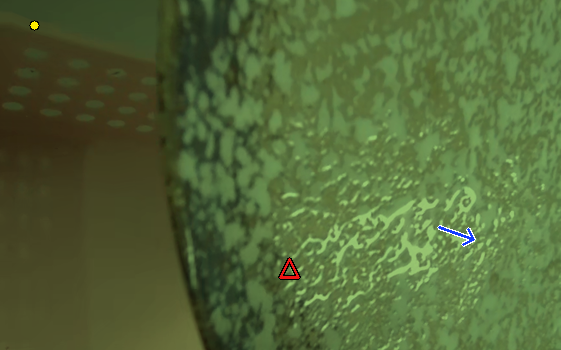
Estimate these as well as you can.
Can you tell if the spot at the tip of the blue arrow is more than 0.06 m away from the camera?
yes
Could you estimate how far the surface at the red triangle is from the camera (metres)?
0.098 m
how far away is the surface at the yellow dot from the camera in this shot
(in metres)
0.199 m
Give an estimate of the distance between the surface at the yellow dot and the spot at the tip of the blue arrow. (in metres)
0.182 m
